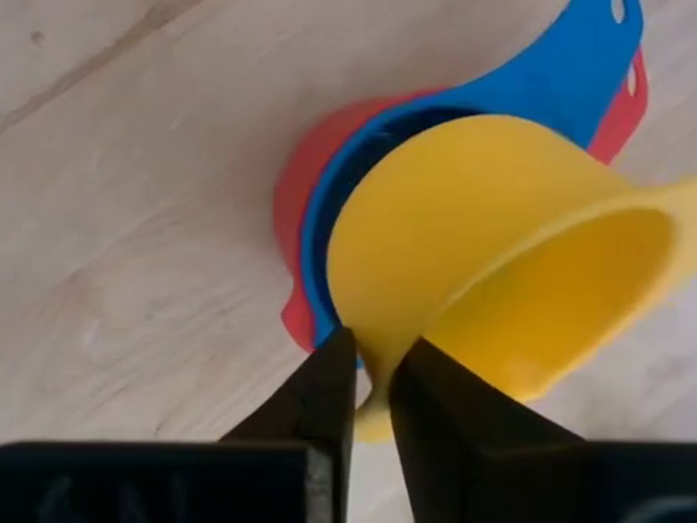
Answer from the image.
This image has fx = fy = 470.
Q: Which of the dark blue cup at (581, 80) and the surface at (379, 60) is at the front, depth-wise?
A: the dark blue cup at (581, 80)
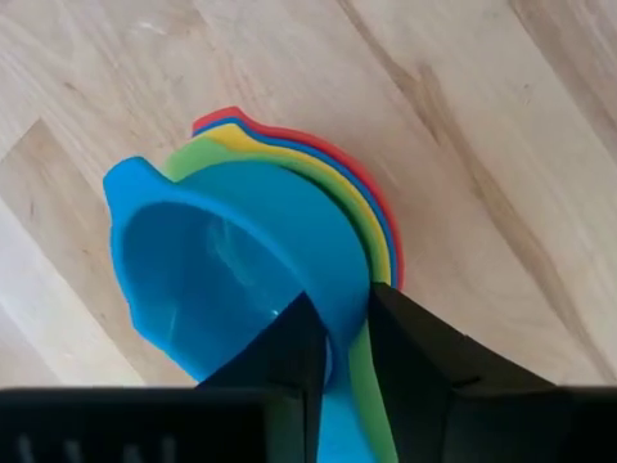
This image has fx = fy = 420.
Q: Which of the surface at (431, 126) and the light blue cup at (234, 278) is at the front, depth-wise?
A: the light blue cup at (234, 278)
